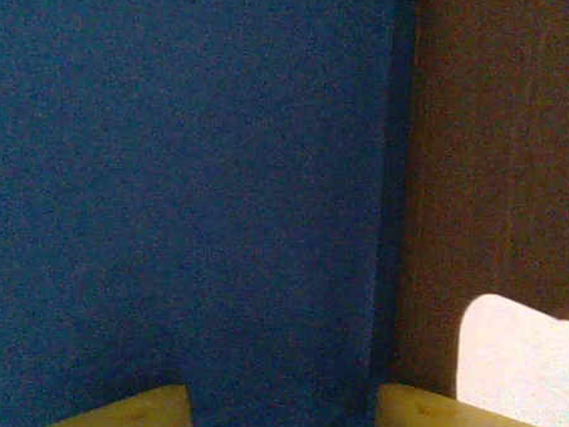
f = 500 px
Input: distance from camera to the spot at pixel (415, 96)? I need it in mm.
Output: 91 mm
Input: Kindly provide the distance between the spot at pixel (104, 192) and the brown cardboard box at pixel (525, 114). I need it in mm.
Output: 69 mm
Input: does the brown cardboard box at pixel (525, 114) sit closer to the lens than the spot at pixel (160, 87) does
True or false?
Output: true
Input: So how far away from us is the spot at pixel (162, 250) in this picture? I need it in mm.
Output: 91 mm
Input: What's the depth to the spot at pixel (182, 422)? I need it in mm.
Output: 87 mm
Input: Report the depth value at the spot at pixel (93, 334). I need it in mm.
Output: 91 mm
Input: Depth reading at the spot at pixel (104, 192)? I need it in mm.
Output: 89 mm
